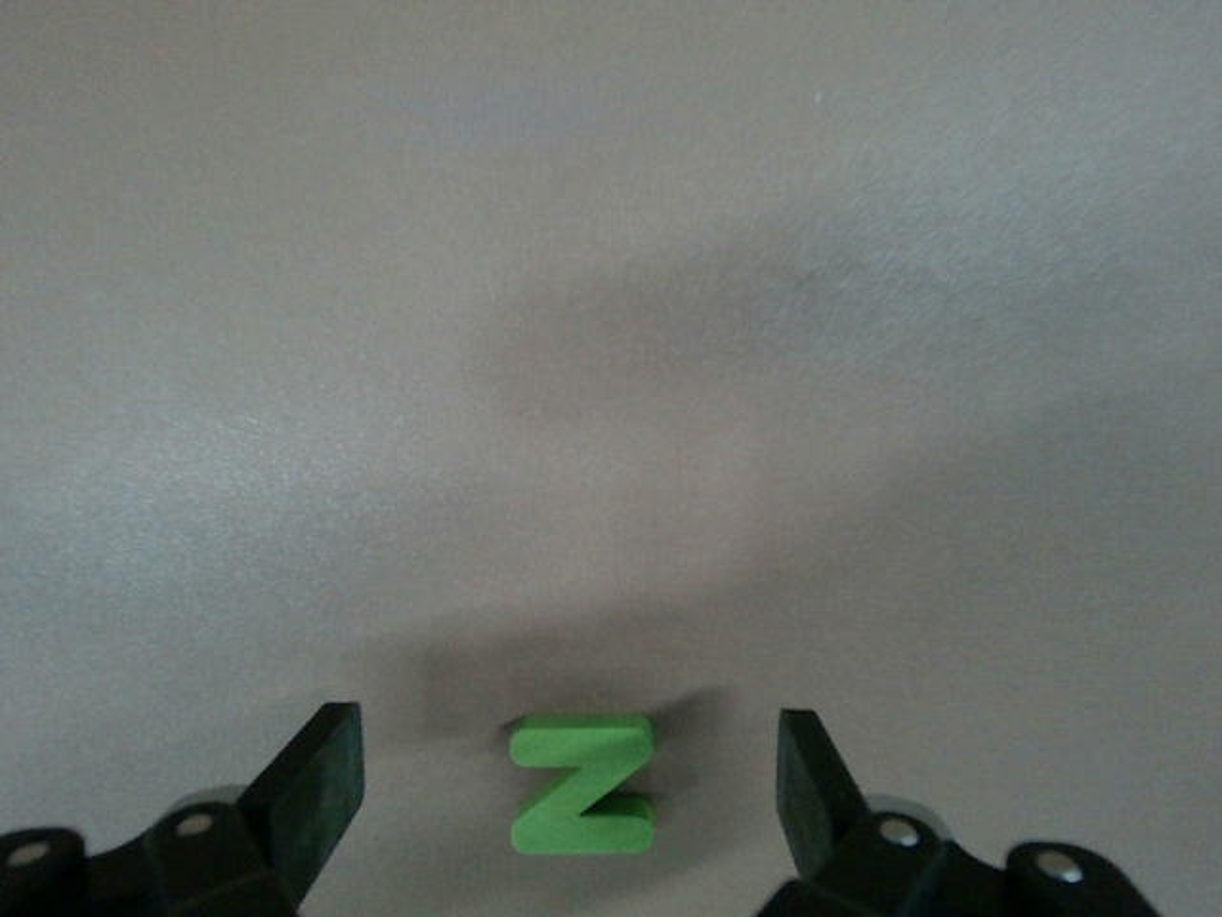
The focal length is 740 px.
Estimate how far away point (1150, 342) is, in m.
0.169
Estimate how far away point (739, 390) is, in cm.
16.7
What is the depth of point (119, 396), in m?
0.162
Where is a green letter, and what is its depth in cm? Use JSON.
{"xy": [575, 816], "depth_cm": 16.7}
